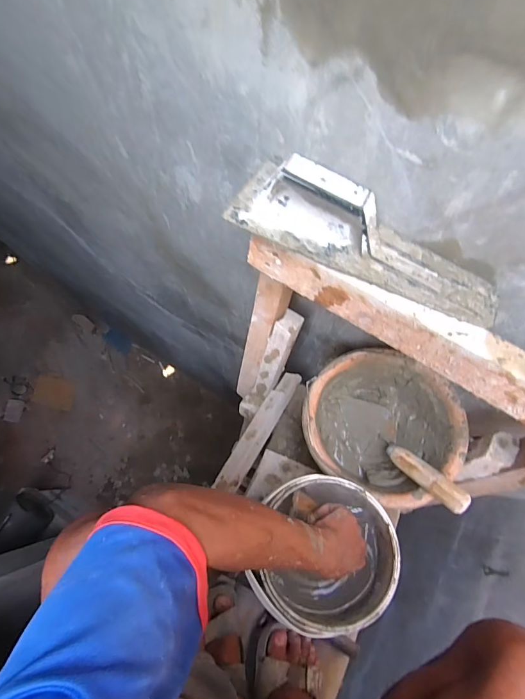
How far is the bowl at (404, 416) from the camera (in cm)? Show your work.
Endpoints: (302, 431), (469, 431)
Physical size ≈ 29.0 cm
Size in pixels = 469 − 302 = 167 px
Focal length ≈ 380 px
Depth = focal length × physical size / size in pixels = 380 × 29.0 / 167 = 66.0 cm
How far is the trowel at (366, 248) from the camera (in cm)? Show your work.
Endpoints: (241, 189), (497, 305)
Physical size ≈ 28.8 cm
Size in pixels = √((497 − 241)² + (305 − 189)²) = 281 px
Depth = focal length × physical size / size in pixels = 380 × 28.8 / 281 = 38.9 cm
